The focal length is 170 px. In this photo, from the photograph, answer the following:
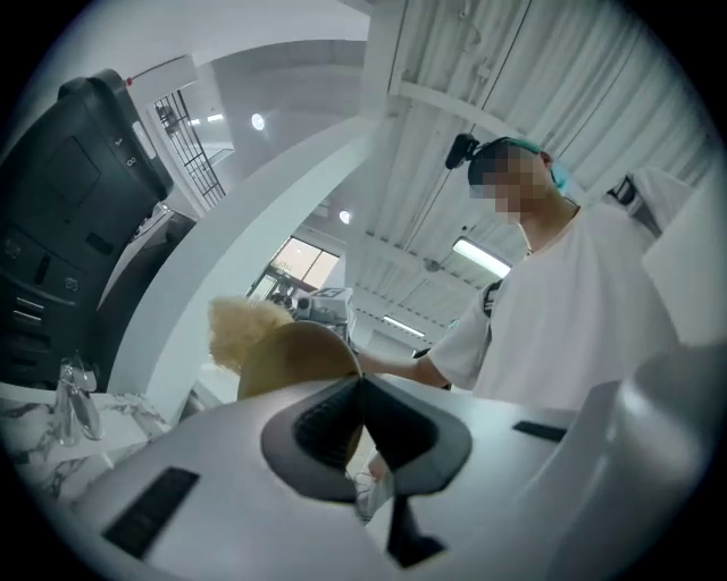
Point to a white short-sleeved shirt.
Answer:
(568,319)

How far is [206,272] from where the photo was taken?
1.276 feet

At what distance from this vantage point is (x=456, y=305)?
9.383ft

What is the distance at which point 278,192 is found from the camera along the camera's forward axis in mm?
530

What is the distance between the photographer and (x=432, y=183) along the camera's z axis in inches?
55.43

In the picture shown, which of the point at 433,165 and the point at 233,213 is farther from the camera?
the point at 433,165

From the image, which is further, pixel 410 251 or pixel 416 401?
pixel 410 251

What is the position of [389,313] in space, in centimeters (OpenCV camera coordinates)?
(64.2, 56.6, 398.4)

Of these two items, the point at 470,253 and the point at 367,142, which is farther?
the point at 470,253

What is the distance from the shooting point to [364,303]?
409.8cm

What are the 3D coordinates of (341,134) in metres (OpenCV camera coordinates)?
(-0.115, -0.880, 0.768)

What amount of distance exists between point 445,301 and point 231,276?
121.94 inches

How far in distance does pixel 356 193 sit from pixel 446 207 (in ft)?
3.16

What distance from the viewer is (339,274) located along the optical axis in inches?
178.02

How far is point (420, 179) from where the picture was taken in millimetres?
1433

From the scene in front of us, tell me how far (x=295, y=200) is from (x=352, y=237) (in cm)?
177.5

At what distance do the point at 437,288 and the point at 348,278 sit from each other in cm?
170.1

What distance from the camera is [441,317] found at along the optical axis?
3.43 meters
